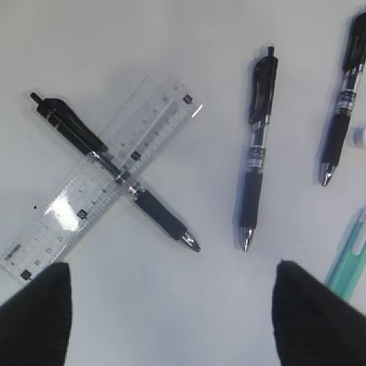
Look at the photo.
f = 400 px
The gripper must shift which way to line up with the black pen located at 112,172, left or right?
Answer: left
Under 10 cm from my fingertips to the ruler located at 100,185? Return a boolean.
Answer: false
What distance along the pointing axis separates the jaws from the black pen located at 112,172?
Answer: 5.7 in
